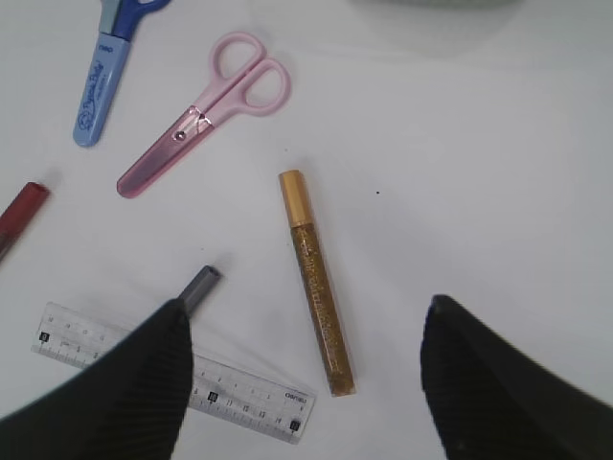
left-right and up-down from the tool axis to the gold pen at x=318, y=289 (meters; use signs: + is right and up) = (0.010, -0.074)
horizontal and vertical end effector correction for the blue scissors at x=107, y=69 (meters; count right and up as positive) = (-0.113, 0.034)
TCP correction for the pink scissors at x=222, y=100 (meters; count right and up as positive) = (-0.044, 0.019)
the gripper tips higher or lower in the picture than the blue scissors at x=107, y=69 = lower
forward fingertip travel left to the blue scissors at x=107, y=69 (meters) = 0.195
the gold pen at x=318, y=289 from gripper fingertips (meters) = 0.142
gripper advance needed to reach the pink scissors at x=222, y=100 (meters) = 0.182
